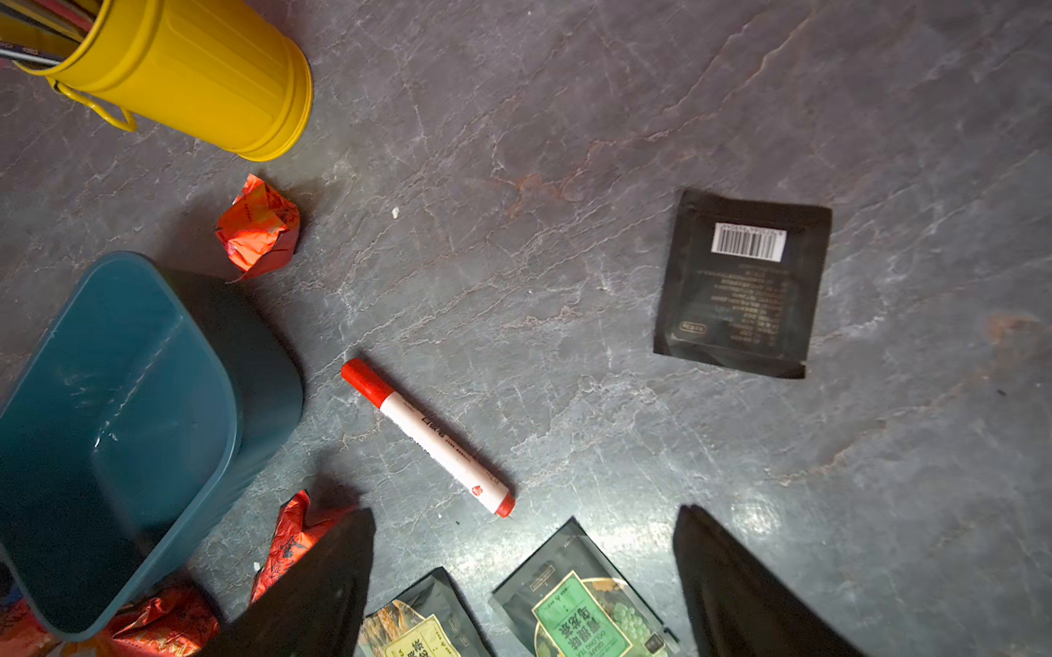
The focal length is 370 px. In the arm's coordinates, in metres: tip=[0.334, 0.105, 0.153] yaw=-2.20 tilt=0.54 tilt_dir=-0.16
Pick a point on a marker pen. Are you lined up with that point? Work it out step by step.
Marker pen: pixel (414, 422)
Where the gripper would land: (581, 412)
Gap right in the picture ≈ -0.108 m
Gap up in the picture ≈ -0.009 m
Picture right, in the arm's axes = (cos(yaw), sin(yaw)) = (cos(-2.20), sin(-2.20)) = (-0.589, -0.808)
Picture up, in the arm's axes = (-sin(yaw), cos(yaw)) = (0.808, -0.589)
Move = gap right × picture right + gap up × picture up = -0.108 × (-0.589, -0.808) + (-0.009) × (0.808, -0.589) = (0.056, 0.093) m
Goal = tip + move = (0.334, 0.105) + (0.056, 0.093) = (0.390, 0.198) m
Length of the move = √(0.056² + 0.093²) = 0.109 m
Lined up (within 0.02 m)? 0.109 ≥ 0.02, so no
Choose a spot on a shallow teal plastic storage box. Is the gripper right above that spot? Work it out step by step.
Shallow teal plastic storage box: pixel (155, 404)
Where the gripper would land: (581, 412)
Gap right in the picture ≈ -0.360 m
Gap up in the picture ≈ -0.013 m (measured in the arm's xy plane; from this camera angle, the point appears above the landing spot)
Picture right, in the arm's axes = (cos(yaw), sin(yaw)) = (cos(-2.20), sin(-2.20)) = (-0.589, -0.808)
Picture up, in the arm's axes = (-sin(yaw), cos(yaw)) = (0.808, -0.589)
Move = gap right × picture right + gap up × picture up = -0.360 × (-0.589, -0.808) + (-0.013) × (0.808, -0.589) = (0.202, 0.299) m
Goal = tip + move = (0.334, 0.105) + (0.202, 0.299) = (0.536, 0.404) m
Length of the move = √(0.202² + 0.299²) = 0.361 m
Lined up (within 0.02 m)? 0.361 ≥ 0.02, so no
